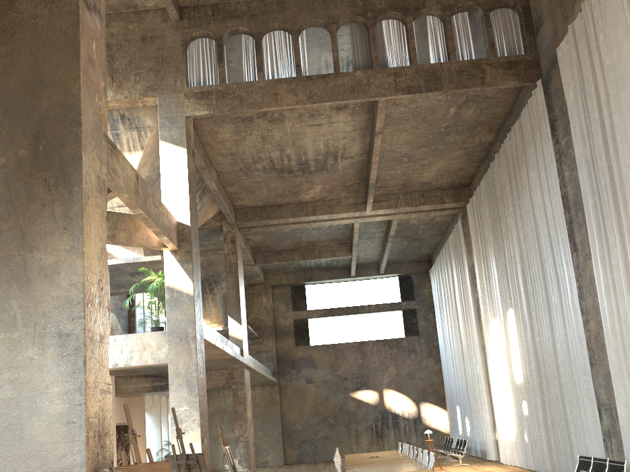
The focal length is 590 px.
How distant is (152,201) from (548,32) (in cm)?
899

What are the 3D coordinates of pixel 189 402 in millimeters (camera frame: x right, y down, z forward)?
(-2570, 3391, 11837)

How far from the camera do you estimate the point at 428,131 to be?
16.7 m

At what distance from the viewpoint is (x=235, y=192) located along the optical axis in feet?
64.3

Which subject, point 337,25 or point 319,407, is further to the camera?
point 319,407

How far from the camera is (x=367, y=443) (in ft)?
89.1

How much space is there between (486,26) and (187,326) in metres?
9.45

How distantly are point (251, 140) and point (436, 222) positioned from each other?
408 inches

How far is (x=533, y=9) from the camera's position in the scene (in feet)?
46.0

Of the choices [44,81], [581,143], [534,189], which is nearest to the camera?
[44,81]

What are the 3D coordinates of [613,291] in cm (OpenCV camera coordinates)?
(517, 96, 1019)

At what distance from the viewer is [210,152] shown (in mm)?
16795

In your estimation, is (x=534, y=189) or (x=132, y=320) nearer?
(x=534, y=189)

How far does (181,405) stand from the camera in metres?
11.8

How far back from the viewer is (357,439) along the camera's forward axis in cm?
2725

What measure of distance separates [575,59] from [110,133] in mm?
10149

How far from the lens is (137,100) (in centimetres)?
1413

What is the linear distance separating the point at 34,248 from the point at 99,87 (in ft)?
6.61

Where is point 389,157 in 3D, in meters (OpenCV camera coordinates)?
(2.21, -2.30, 18.06)

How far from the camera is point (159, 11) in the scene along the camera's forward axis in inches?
577

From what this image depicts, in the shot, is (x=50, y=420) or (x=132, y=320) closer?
(x=50, y=420)

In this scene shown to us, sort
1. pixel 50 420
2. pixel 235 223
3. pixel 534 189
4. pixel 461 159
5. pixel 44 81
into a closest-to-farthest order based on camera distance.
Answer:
pixel 50 420 → pixel 44 81 → pixel 534 189 → pixel 461 159 → pixel 235 223

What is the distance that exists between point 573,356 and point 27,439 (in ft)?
34.6
